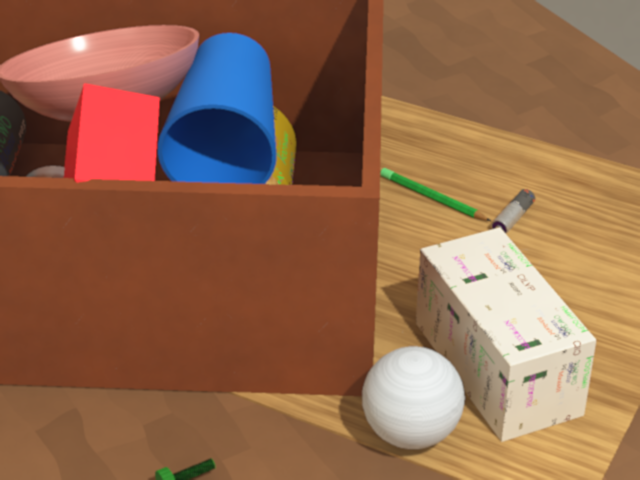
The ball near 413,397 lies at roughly 94 cm from the camera.
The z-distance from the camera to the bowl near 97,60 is 114 cm.
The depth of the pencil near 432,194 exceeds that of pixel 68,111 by 16 cm.
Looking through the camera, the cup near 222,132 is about 110 cm away.
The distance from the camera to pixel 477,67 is 136 cm.
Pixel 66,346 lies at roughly 100 cm from the camera.
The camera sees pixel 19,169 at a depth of 122 cm.
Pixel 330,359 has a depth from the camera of 100 cm.
